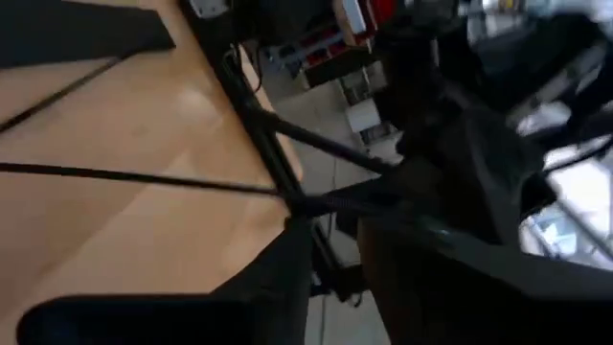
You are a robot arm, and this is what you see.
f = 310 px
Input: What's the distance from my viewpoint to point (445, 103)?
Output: The depth of point (445, 103) is 22.2 cm.
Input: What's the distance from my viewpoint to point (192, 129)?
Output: The depth of point (192, 129) is 40.8 cm.
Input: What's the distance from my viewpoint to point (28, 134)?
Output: The depth of point (28, 134) is 22.0 cm.
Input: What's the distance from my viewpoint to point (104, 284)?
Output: The depth of point (104, 284) is 24.2 cm.
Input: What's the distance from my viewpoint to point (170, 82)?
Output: The depth of point (170, 82) is 38.9 cm.
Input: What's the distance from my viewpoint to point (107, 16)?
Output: The depth of point (107, 16) is 31.3 cm.
